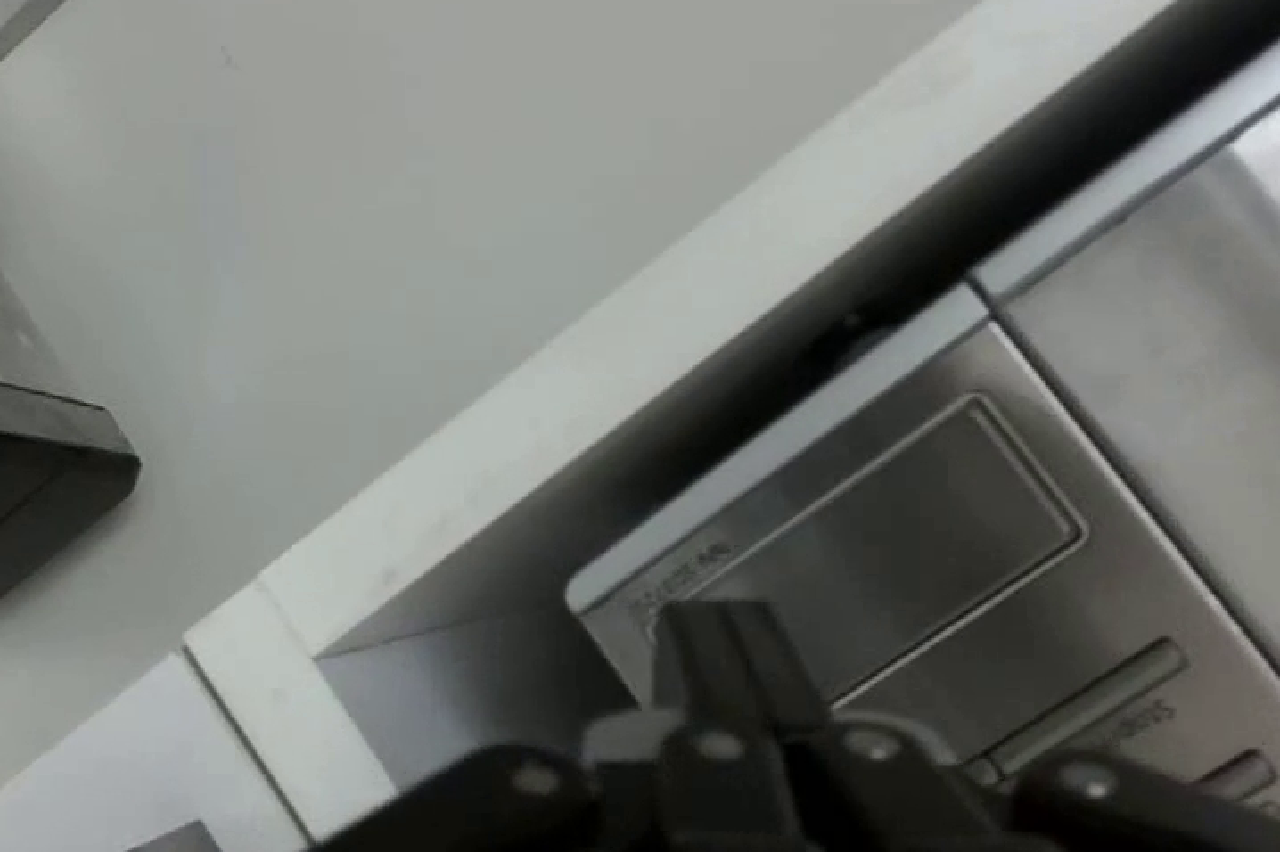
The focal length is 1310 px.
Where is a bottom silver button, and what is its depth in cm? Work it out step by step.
Position in the image: (920, 516)
Endpoints: (827, 495), (920, 643)
Size in the image = √((920 - 827)² + (643 - 495)²) = 175 px
True size ≈ 3.0 cm
Distance from the camera = focal length · true size / size in the image = 1310 · 3.0 / 175 = 22.5 cm
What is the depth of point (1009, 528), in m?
0.219
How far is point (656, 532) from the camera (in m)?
0.234
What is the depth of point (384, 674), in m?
0.261
